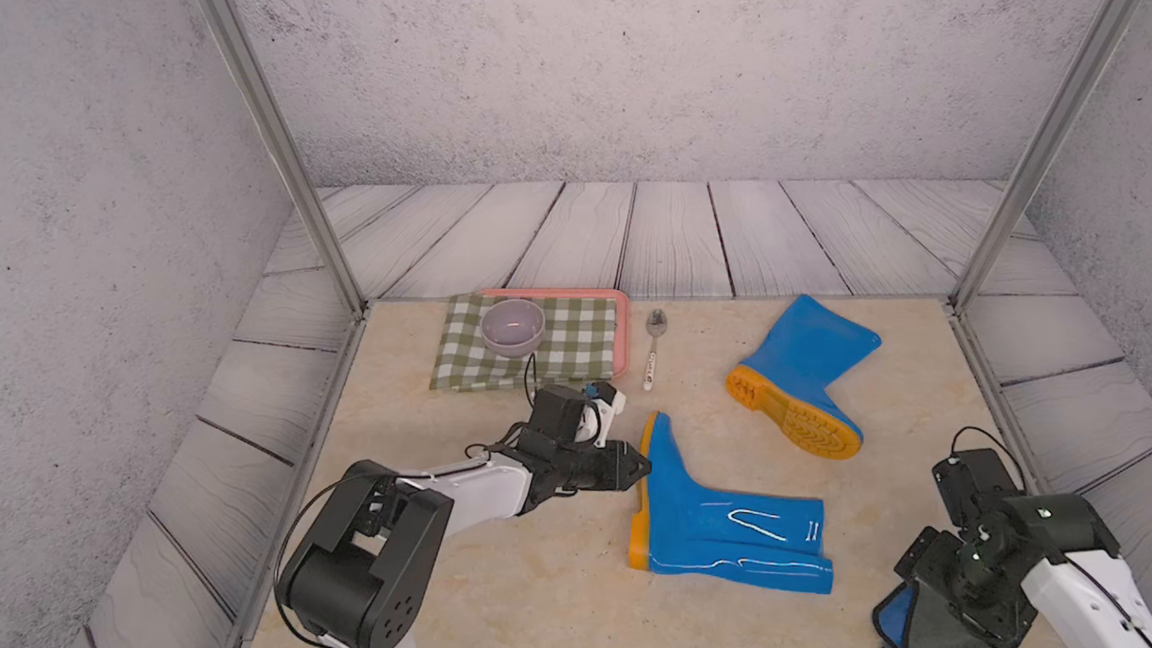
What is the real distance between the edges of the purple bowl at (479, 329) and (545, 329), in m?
0.114
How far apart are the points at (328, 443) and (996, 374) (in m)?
1.176
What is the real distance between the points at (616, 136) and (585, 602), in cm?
70.0
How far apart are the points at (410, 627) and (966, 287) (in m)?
1.139
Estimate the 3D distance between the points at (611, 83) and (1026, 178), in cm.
68.5
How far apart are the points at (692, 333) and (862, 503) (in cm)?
41.2
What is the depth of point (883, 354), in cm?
114.9
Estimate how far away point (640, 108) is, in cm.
98.3
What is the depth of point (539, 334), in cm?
109.9
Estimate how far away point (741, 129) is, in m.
1.007
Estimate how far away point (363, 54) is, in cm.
91.7
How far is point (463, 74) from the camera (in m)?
0.937
